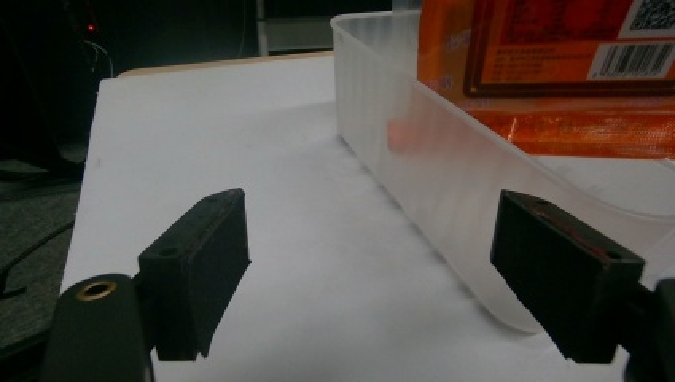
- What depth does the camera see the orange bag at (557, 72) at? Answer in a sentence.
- The camera's distance to the orange bag at (557, 72) comes out to 18.4 centimeters.
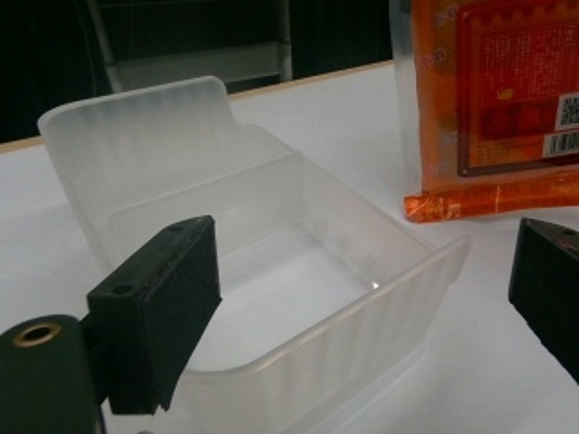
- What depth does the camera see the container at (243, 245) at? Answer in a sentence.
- The camera's distance to the container at (243, 245) comes out to 29.0 centimeters.
